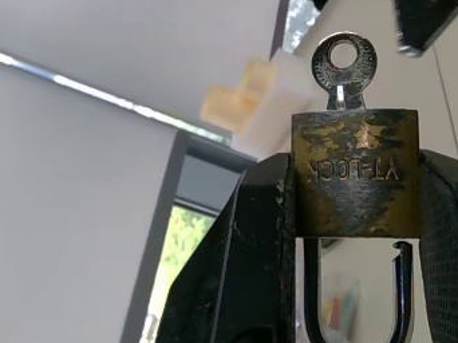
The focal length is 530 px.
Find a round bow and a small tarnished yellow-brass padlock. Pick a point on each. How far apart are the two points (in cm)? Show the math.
Round bow: pixel (344, 66), depth ≈ 11.1 cm
Small tarnished yellow-brass padlock: pixel (355, 172), depth ≈ 9.4 cm
Gap across the image ≈ 2.1 cm
Depth gap = 11.1 − 9.4 = 1.7 cm
Distance = √(gap across the image² + depth gap²) = √(2.1² + 1.7²) = 2.7 cm
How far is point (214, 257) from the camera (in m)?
0.070
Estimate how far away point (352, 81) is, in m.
0.109
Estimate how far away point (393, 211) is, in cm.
9.1
